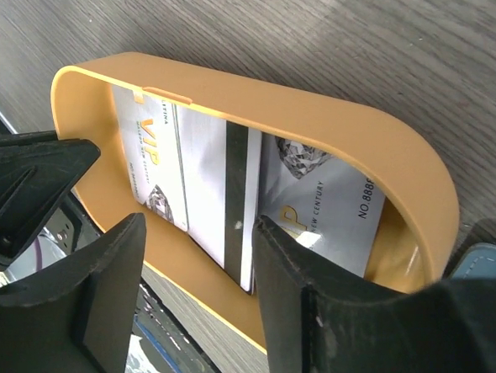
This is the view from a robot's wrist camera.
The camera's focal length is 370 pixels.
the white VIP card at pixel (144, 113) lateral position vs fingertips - Left 27mm
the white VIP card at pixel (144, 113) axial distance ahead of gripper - 62mm
